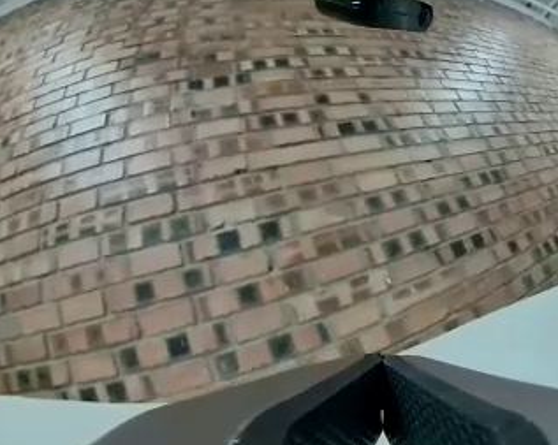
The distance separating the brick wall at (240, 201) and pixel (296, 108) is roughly 0.317 metres.
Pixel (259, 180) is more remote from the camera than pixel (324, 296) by 0.093 metres.
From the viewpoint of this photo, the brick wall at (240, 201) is 0.626 metres away.
